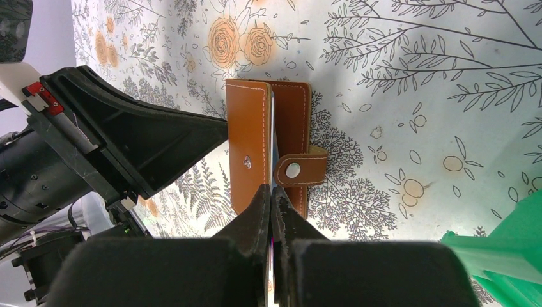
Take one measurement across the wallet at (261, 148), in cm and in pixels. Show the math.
Actual span ~ 6.2 cm
Edge pixels: (229, 150), (315, 146)
Span in the image = sqrt((315 - 229)**2 + (150 - 146)**2) = 86 px
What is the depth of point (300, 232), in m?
0.084
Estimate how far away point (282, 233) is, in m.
0.081
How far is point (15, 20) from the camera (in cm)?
16.7
